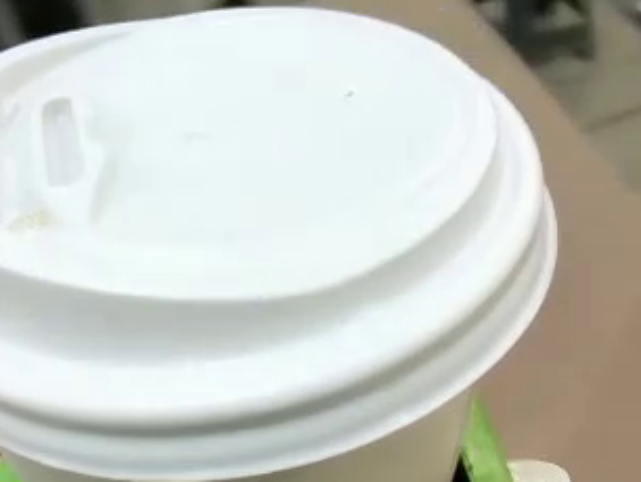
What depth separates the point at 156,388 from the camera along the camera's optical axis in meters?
0.066

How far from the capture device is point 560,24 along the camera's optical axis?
7.252 feet

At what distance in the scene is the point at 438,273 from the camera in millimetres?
75

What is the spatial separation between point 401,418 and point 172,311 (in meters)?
0.024

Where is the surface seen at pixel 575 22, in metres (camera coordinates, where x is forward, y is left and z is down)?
(2.208, -0.798, -0.657)

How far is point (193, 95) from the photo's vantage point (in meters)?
0.093

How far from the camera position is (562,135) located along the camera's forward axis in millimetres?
650

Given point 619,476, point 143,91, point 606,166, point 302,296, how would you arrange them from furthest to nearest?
point 606,166 → point 619,476 → point 143,91 → point 302,296

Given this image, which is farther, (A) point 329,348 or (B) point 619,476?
(B) point 619,476

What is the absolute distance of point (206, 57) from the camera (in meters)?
0.101

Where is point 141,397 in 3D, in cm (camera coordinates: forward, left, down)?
(6.6, 1.6, 1.4)

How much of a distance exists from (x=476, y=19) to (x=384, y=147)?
2.514ft

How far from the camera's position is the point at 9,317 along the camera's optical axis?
0.226 feet

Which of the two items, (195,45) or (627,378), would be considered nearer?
(195,45)

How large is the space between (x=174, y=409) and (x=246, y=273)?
0.014 meters

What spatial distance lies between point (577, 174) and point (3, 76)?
57.9cm

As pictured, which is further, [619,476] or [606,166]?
[606,166]

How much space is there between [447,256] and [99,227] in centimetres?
3.4

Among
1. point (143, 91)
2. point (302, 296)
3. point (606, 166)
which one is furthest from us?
point (606, 166)

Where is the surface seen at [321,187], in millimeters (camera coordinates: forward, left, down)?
(77, 0, -5)

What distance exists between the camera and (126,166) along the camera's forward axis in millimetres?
81

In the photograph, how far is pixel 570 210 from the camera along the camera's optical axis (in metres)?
0.588

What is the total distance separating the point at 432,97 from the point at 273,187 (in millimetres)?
25
